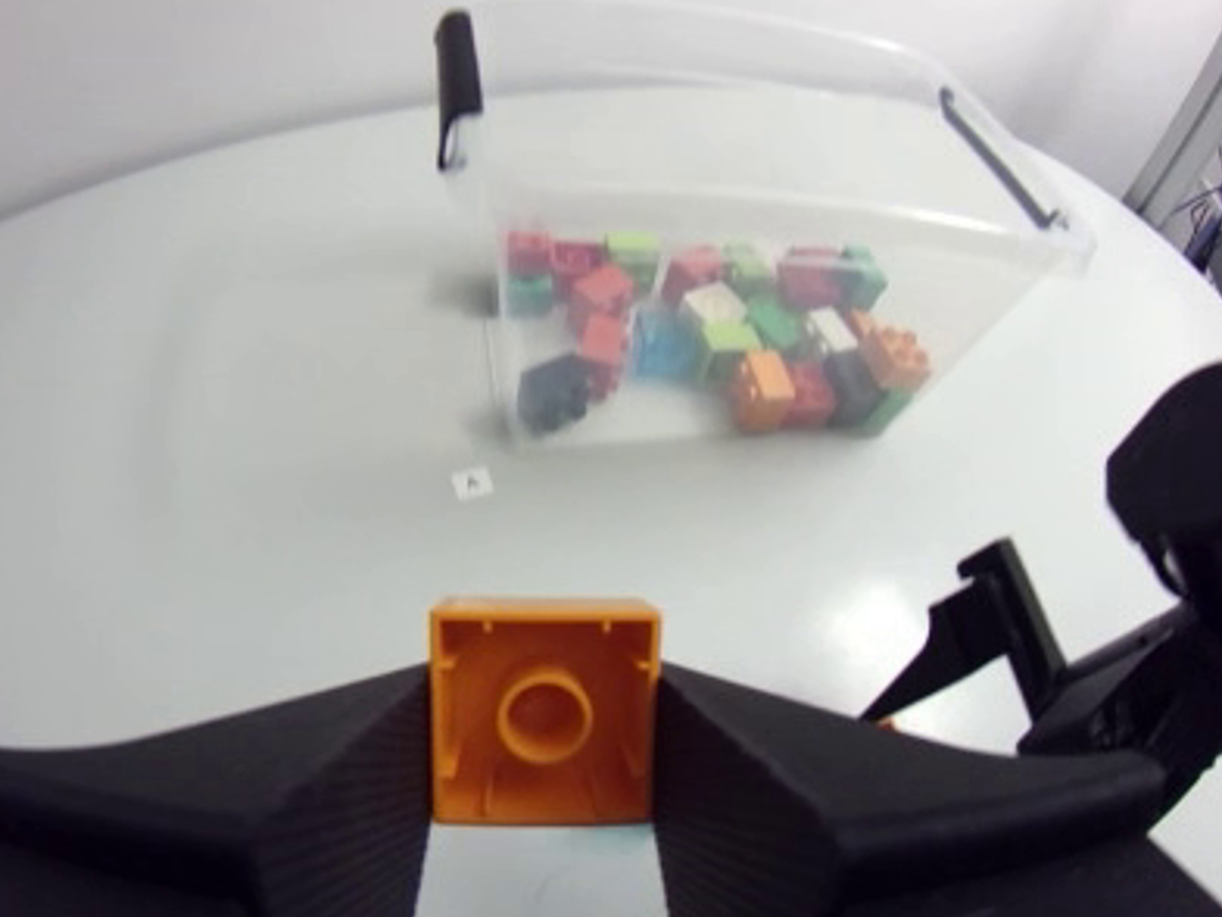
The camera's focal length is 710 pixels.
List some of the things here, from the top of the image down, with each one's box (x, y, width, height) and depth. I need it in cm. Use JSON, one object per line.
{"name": "red toy block", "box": [505, 231, 47, 43], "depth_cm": 23.4}
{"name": "green toy block", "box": [605, 231, 56, 65], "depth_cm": 23.9}
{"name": "red toy block", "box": [552, 240, 53, 59], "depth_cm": 23.9}
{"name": "green toy block", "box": [723, 243, 53, 56], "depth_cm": 24.9}
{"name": "red toy block", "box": [661, 246, 62, 60], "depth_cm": 24.9}
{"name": "green toy block", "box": [842, 246, 46, 66], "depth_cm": 26.1}
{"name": "red toy block", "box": [779, 246, 63, 63], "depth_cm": 25.5}
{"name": "red toy block", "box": [570, 265, 66, 69], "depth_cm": 25.8}
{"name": "green toy block", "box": [505, 274, 50, 44], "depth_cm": 25.5}
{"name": "green toy block", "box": [745, 296, 59, 63], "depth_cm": 28.5}
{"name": "red toy block", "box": [580, 315, 47, 84], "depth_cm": 28.3}
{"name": "green toy block", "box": [698, 321, 66, 63], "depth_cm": 29.5}
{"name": "red toy block", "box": [782, 362, 53, 65], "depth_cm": 34.6}

